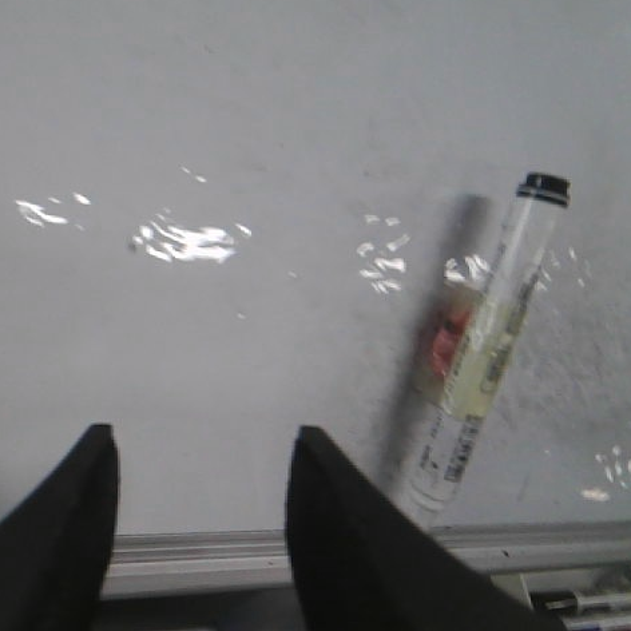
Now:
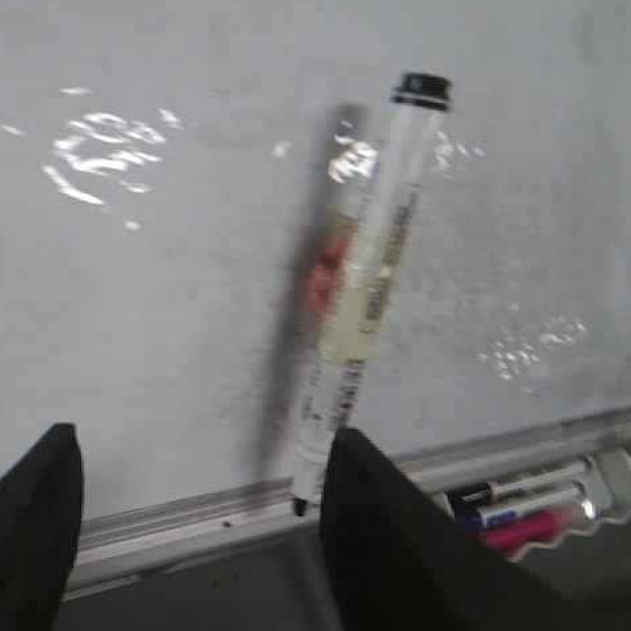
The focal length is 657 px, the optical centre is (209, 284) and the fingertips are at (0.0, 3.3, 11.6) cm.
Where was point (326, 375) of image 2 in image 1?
[445, 428]
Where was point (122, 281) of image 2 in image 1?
[275, 322]
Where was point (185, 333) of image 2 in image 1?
[320, 376]
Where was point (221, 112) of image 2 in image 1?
[369, 193]
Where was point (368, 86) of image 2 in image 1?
[492, 181]
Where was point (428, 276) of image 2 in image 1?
[536, 355]
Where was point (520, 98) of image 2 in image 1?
[627, 204]
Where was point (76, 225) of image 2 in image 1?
[246, 271]
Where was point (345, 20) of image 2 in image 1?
[478, 126]
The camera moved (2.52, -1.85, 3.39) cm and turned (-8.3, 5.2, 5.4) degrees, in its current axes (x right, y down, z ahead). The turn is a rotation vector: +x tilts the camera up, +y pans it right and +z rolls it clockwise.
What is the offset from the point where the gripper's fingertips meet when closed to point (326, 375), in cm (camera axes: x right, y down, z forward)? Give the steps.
Match in image 1: (445, 428)
Lens distortion: small
Corrected for the turn = (445, 428) rotated by (8.3, -5.2, -5.4) degrees = (383, 309)
Parallax in y = 309 - 375 = -66 px
Pixels from centre = 309 - 284 = 25 px
Depth = (focal length × move down - pixels from centre × move ahead) / parallax = (657 × (-1.85) - 25 × 3.39) / (-66) = (-1215.45 - 84.75) / (-66) = -1300.2 / (-66) = 19.7 cm
Right of the camera = (x - centre x) × depth / focal length = (326 - 209) × 19.7 / 657 = 3.5 cm
Down from the camera = (y - centre y) × depth / focal length = (375 - 284) × 19.7 / 657 = 2.7 cm
From the fingertips = (right, down, depth) - fingertips = (3.5, 2.7, 19.7) - (0.0, 3.3, 11.6) = (3.5, -0.6, 8.1) cm
Between the fingers? no
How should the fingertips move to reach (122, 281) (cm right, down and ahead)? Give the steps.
Match in image 1: (275, 322)
Lens distortion: small
Corrected for the turn = (275, 322) rotated by (8.3, -5.2, -5.4) degrees = (214, 223)
Parallax in x = 214 - 122 = 92 px
Pixels from centre = 214 - 209 = 5 px
Depth = (focal length × move right - pixels from centre × move ahead) / parallax = (657 × 2.52 - 5 × 3.39) / 92 = (1655.64 - 16.95) / 92 = 1638.69 / 92 = 17.8 cm
Right of the camera = (x - centre x) × depth / focal length = (122 - 209) × 17.8 / 657 = -2.4 cm
Down from the camera = (y - centre y) × depth / focal length = (281 - 284) × 17.8 / 657 = -0.1 cm
From the fingertips = (right, down, depth) - fingertips = (-2.4, -0.1, 17.8) - (0.0, 3.3, 11.6) = (-2.4, -3.4, 6.2) cm
Between the fingers? no
